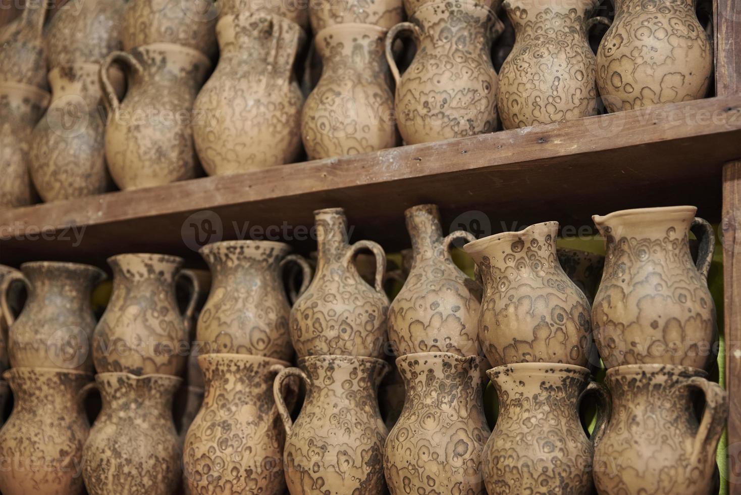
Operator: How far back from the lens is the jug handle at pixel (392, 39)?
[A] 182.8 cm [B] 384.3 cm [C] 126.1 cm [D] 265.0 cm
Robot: A
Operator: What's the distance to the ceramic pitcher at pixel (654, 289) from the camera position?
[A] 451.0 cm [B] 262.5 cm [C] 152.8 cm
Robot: C
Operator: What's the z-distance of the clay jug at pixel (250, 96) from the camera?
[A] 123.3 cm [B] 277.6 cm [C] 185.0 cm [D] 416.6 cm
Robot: C
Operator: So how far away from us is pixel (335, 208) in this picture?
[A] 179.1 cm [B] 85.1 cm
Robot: A
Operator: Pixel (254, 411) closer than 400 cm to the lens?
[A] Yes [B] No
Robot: A
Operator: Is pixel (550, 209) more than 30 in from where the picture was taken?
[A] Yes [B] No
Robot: A
